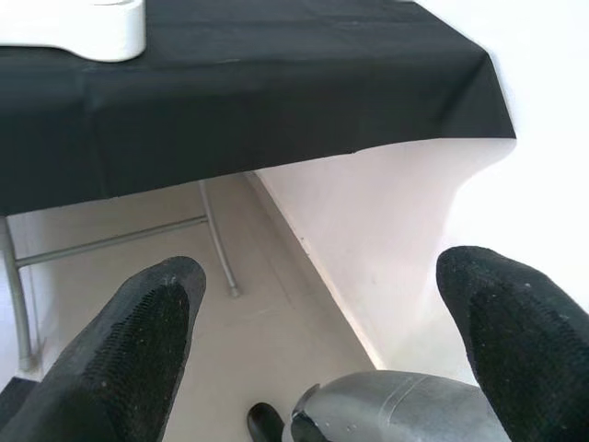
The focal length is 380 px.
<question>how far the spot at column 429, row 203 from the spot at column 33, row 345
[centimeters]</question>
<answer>91.9 cm</answer>
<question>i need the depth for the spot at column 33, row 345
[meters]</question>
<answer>0.866 m</answer>
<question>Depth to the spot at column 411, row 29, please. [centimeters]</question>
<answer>49.1 cm</answer>
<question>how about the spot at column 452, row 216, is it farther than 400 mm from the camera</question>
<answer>yep</answer>
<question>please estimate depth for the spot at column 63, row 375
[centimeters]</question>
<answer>6.0 cm</answer>
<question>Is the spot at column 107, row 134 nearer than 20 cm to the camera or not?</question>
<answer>nope</answer>
